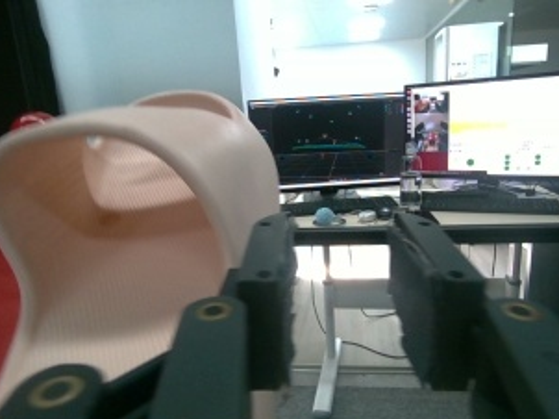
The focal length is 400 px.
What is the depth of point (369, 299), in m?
1.792
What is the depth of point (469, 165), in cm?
155.3
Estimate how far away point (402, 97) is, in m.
1.602
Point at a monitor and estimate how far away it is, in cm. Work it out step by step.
Pixel: (332, 134)
Edges: (326, 97), (331, 192)
Span in the image = sqrt((331 - 326)^2 + (192 - 97)^2) = 95 px
Real span ≈ 37.5 cm
Distance = focal length * real span / span in the image = 400 * 37.5 / 95 = 157.9 cm
